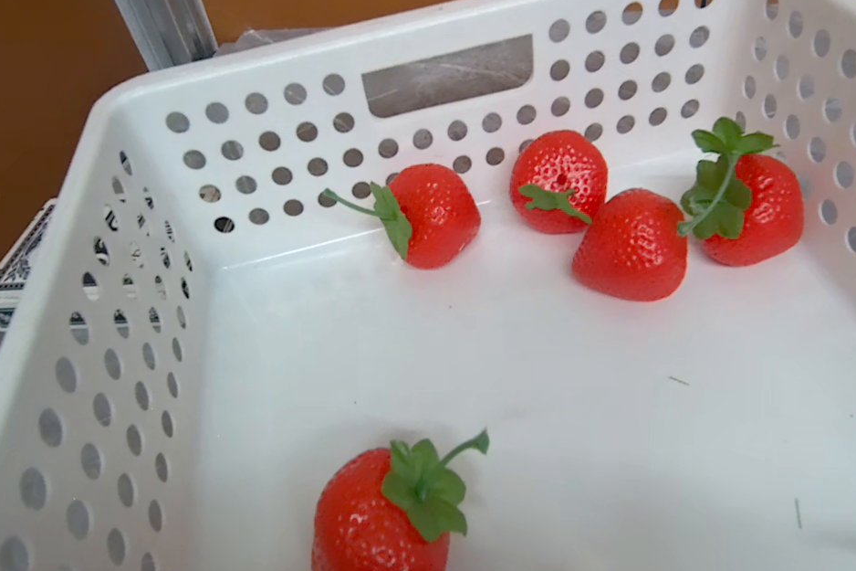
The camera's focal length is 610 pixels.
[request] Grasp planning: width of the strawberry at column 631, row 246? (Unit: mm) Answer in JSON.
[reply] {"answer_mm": 38}
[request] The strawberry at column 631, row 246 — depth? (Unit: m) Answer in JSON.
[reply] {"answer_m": 0.226}
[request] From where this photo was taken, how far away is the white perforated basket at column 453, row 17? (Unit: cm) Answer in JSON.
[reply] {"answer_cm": 23.4}
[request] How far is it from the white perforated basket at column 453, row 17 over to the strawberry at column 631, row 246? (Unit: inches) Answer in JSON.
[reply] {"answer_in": 4.1}
